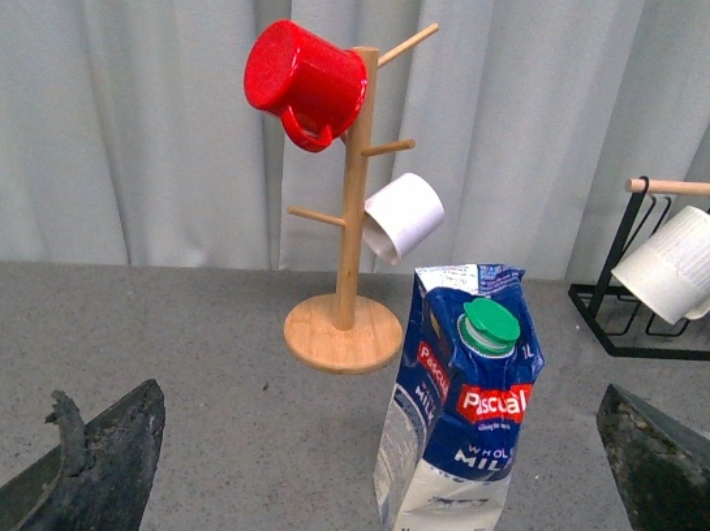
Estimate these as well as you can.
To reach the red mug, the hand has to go left.
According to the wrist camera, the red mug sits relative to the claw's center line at 0.020 m up.
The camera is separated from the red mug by 0.373 m.
